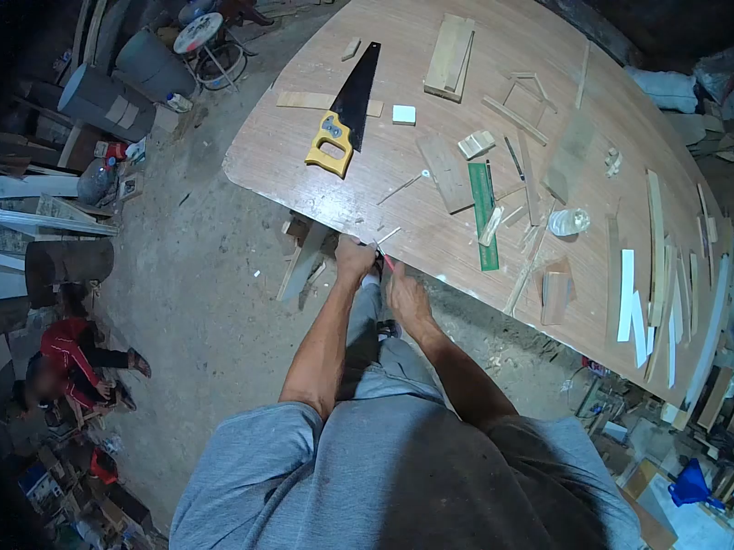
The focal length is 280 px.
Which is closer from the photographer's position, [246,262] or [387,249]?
[387,249]

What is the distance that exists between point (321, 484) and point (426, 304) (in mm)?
395

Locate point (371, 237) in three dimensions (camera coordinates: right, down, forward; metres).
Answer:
(0.009, -0.079, 0.597)

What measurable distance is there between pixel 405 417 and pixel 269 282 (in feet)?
3.86

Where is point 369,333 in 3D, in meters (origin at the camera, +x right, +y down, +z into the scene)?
(0.007, 0.194, 0.926)

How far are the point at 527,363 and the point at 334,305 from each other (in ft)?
4.64

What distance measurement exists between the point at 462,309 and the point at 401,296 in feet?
3.07

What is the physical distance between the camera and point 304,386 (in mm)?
354

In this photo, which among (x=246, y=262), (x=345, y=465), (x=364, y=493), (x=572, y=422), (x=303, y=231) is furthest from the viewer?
(x=246, y=262)

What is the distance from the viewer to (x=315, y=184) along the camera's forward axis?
599mm

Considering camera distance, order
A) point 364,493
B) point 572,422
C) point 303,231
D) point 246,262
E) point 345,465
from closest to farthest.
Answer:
point 364,493 < point 345,465 < point 572,422 < point 303,231 < point 246,262

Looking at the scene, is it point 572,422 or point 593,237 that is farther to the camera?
point 593,237

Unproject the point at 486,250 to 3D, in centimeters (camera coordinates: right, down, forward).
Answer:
(26.7, -5.7, 59.6)

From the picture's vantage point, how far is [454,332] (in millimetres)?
1361

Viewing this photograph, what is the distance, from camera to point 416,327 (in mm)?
503

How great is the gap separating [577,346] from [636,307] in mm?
289

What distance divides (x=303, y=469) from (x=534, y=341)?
4.987ft

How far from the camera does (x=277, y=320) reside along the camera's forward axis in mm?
1378

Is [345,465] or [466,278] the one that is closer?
[345,465]

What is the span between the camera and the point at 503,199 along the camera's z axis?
0.59 metres

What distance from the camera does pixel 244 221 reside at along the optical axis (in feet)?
4.55

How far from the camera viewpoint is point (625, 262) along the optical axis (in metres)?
0.58

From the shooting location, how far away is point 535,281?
600 mm
